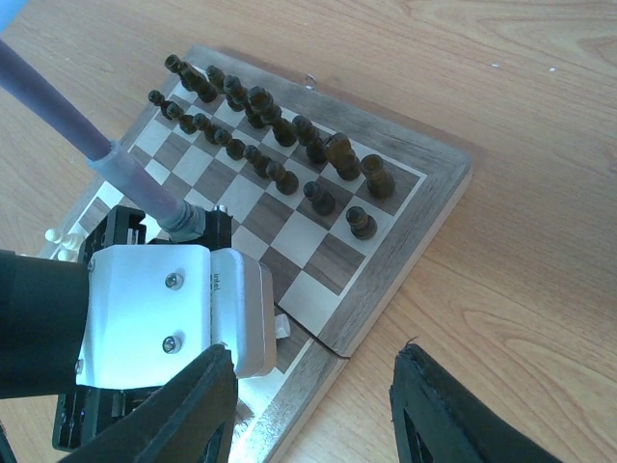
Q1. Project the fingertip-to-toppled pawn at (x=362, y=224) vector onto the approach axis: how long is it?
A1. The toppled pawn at (x=362, y=224) is 5.0 inches ahead.

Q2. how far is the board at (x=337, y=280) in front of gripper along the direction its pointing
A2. 5.0 inches or so.

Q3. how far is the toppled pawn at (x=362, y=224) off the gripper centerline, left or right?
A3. Probably 1.1 inches to the right.

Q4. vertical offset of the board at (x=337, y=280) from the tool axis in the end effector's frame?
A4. Move the gripper 2.2 inches down.

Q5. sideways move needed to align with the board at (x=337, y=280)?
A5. Probably 0.6 inches to the right.

